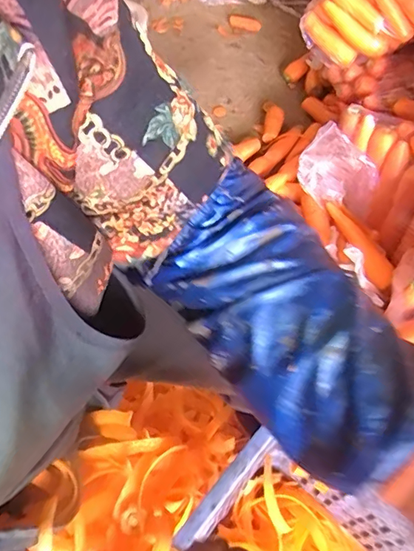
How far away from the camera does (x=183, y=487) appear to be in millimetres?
528

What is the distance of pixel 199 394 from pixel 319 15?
758 millimetres

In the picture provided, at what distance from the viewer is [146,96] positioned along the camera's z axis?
239 millimetres

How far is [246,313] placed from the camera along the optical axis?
0.948ft

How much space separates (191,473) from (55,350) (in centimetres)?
34.0

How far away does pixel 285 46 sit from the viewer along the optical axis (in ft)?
4.088

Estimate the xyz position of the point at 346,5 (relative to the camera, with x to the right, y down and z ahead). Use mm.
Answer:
(263, -510, 871)

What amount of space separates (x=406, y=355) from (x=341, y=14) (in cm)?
83.7

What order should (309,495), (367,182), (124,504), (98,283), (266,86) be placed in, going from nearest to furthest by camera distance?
(98,283) < (124,504) < (309,495) < (367,182) < (266,86)

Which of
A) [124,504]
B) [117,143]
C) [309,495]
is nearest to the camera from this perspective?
[117,143]

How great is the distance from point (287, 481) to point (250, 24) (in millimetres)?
1216

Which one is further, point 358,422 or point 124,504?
point 124,504

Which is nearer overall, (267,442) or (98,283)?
(98,283)

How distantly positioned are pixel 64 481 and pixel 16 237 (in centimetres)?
33.3

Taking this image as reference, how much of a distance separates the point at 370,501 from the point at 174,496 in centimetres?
20.1

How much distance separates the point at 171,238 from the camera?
299 millimetres

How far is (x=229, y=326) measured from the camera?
11.70 inches

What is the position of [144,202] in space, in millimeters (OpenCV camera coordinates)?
(-35, -41, 268)

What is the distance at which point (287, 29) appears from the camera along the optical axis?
4.202 feet

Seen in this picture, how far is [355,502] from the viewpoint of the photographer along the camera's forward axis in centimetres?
53.4

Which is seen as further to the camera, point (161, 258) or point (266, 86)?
point (266, 86)

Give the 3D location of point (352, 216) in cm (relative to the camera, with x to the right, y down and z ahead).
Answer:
(28.9, -11.7, 94.2)

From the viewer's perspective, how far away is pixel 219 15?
141.8 centimetres
